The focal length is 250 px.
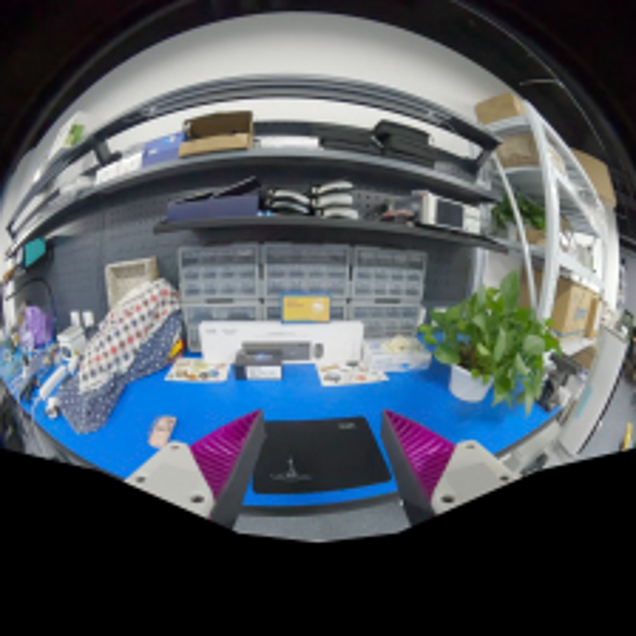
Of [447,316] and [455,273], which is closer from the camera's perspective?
[447,316]

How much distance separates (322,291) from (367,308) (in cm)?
17.4

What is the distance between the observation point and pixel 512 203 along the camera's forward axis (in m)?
0.717

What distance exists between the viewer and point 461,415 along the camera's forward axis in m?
0.545

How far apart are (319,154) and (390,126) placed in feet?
1.089

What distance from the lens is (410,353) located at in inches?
30.36

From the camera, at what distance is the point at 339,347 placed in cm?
82.4

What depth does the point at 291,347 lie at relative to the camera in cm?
80.1

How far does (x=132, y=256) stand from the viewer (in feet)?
2.754

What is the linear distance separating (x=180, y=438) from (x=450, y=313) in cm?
76.1

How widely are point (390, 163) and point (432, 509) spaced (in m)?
0.820

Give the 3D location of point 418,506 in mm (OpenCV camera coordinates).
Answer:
(37, 70, 65)

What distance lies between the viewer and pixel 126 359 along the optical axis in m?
0.595

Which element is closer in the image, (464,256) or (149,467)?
(149,467)

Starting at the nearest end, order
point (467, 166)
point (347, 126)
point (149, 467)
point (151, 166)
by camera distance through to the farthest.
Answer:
point (149, 467) → point (151, 166) → point (347, 126) → point (467, 166)

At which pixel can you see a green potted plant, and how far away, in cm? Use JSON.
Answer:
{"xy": [501, 342], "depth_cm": 43.9}

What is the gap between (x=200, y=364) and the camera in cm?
77.1

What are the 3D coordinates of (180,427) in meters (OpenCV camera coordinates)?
(-0.330, 0.263, 0.483)
